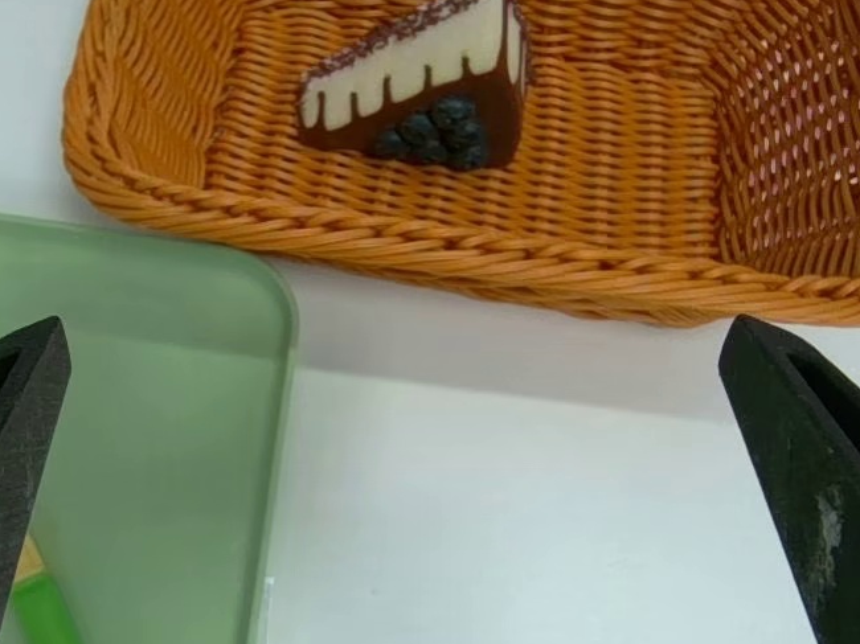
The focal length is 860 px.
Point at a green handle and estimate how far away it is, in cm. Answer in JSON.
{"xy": [37, 598], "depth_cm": 29.7}
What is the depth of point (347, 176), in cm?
36.6
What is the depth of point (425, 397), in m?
0.35
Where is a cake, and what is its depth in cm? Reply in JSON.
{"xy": [413, 95], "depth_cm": 33.1}
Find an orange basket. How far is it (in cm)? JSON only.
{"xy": [708, 195], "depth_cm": 37.4}
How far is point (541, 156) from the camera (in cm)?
37.8
